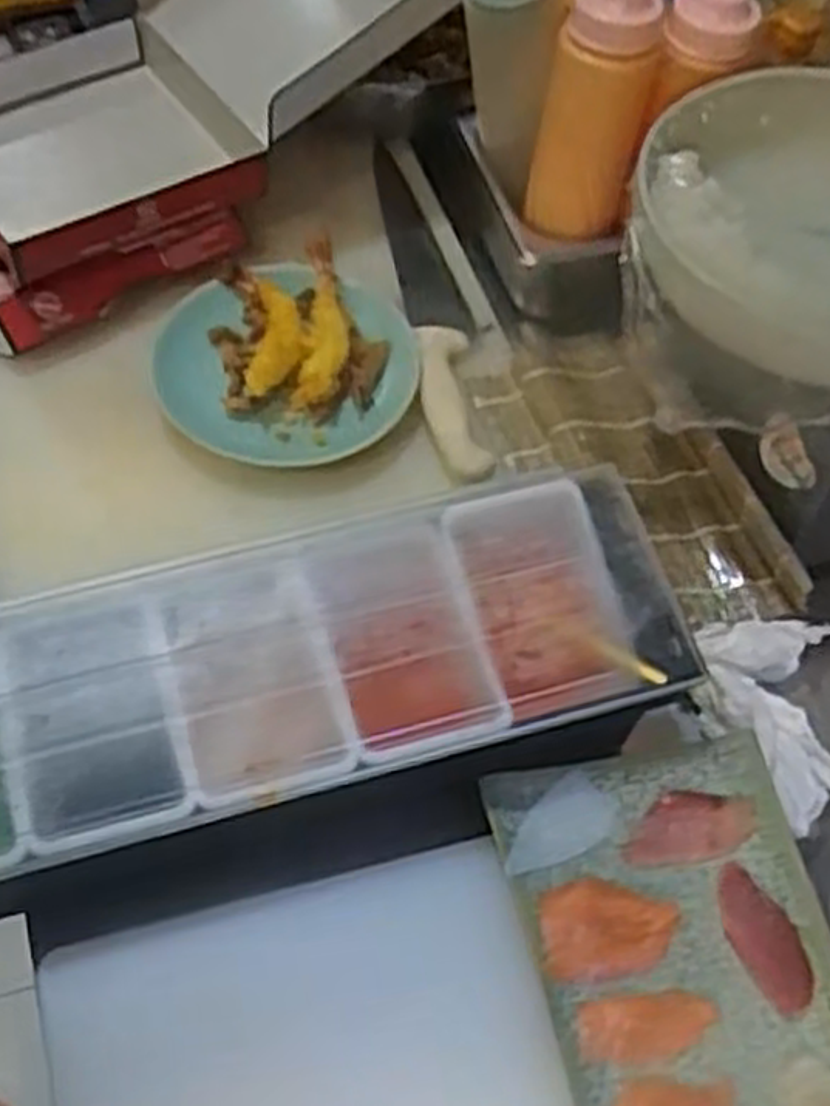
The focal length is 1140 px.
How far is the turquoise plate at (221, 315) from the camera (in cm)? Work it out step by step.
Opposite edges: (151, 366), (420, 366)
Actual span ≈ 19.5 cm
Span in pixels = 420 − 151 = 269 px
Depth = focal length × actual span ÷ span in pixels = 1140 × 19.5 ÷ 269 = 82.6 cm
